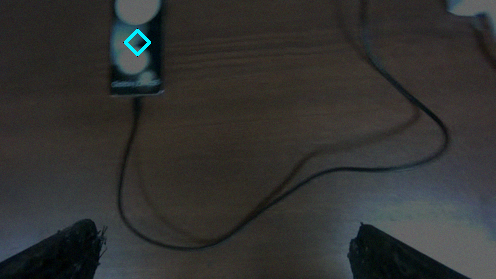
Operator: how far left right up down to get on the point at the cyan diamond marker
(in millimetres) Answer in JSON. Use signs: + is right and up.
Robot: {"right_mm": -117, "up_mm": 40}
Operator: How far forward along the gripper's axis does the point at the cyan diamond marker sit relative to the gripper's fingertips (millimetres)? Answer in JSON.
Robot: {"estimate_mm": 286}
